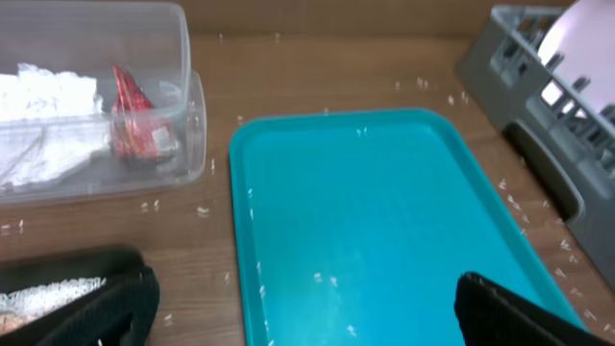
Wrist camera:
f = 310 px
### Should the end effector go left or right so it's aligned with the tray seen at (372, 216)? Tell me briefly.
Right.

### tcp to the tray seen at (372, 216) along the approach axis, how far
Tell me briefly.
Around 22.0 cm to go.

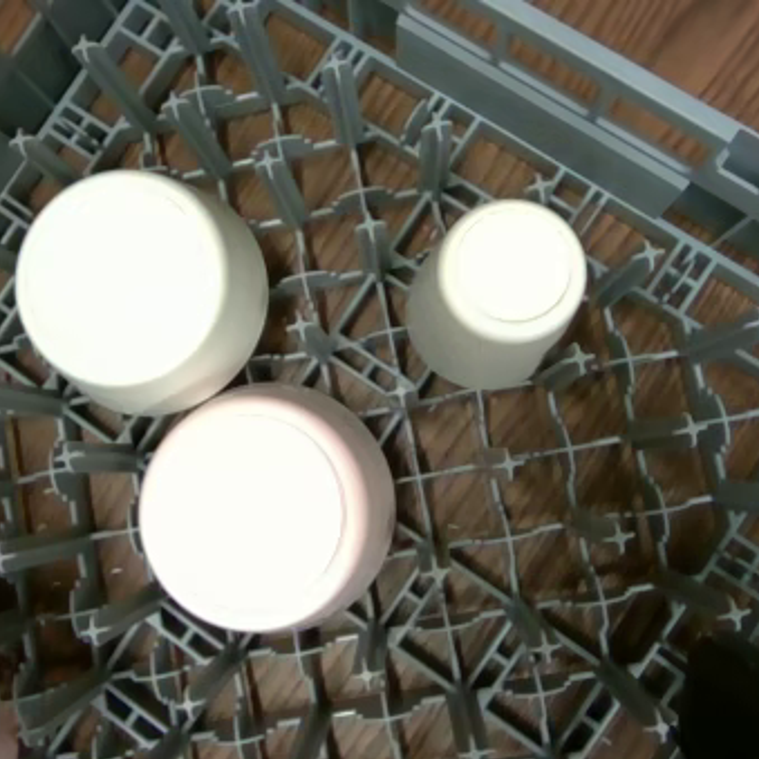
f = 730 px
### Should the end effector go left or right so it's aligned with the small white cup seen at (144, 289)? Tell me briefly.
Left.

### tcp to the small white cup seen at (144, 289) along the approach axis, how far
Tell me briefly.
Around 23.7 cm to go.

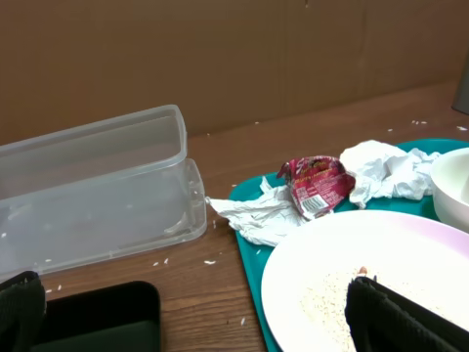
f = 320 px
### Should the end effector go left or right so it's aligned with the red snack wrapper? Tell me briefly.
Right.

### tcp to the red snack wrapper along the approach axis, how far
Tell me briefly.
Around 23.1 cm to go.

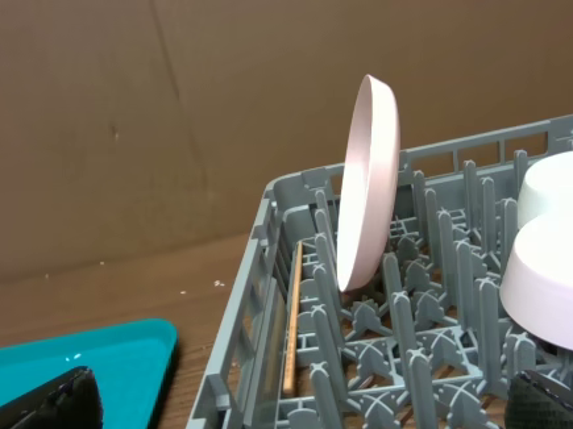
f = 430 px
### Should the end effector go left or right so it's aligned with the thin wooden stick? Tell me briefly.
Left.

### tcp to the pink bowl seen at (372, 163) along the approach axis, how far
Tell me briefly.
Around 20.8 cm to go.

